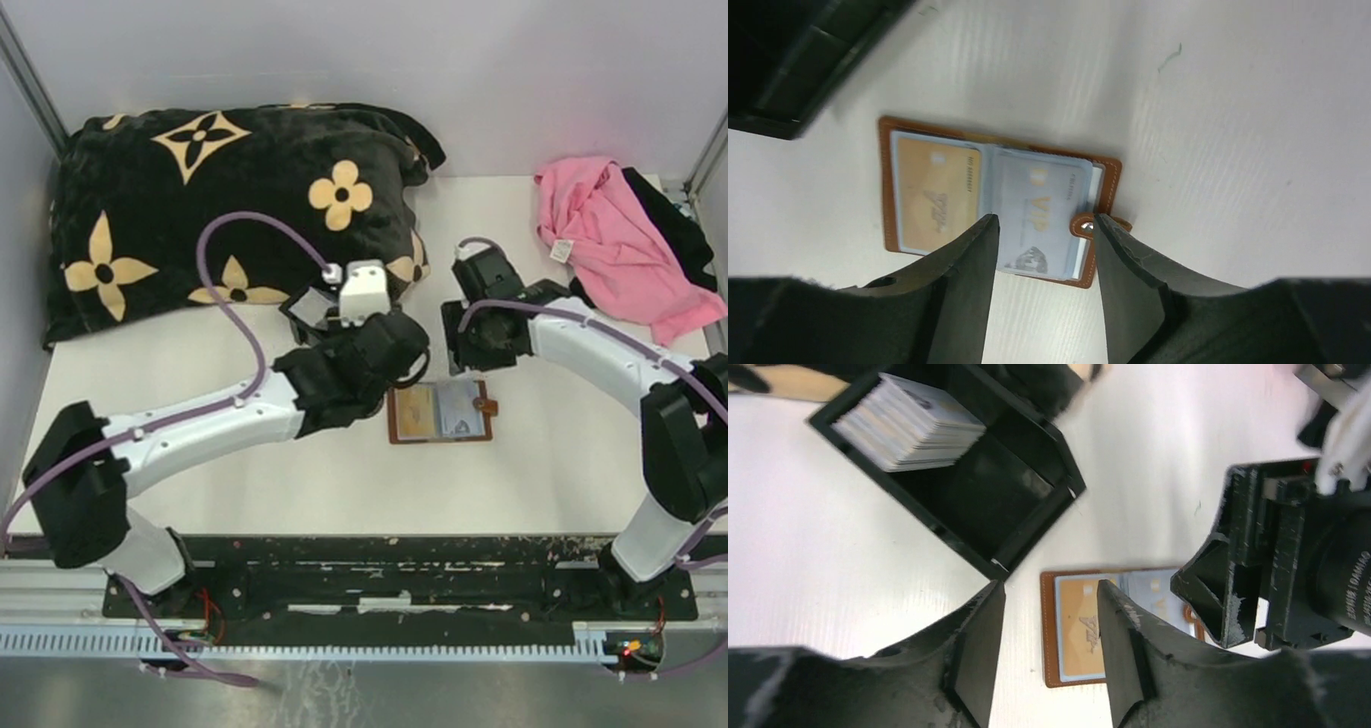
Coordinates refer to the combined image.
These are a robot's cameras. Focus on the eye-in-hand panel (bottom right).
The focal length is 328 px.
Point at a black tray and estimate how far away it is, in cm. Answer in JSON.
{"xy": [947, 535], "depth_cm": 23.1}
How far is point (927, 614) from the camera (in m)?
0.291
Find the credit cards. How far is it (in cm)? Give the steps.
Location: (907, 420)
Edge pixels: (869, 393), (952, 464)
Size in the image = √((952 - 869)² + (464 - 393)²) = 109 px
Actual size ≈ 8.6 cm
Distance = focal length × actual size / size in the image = 328 × 8.6 / 109 = 25.9 cm
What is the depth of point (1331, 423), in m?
0.363
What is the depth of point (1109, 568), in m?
0.319
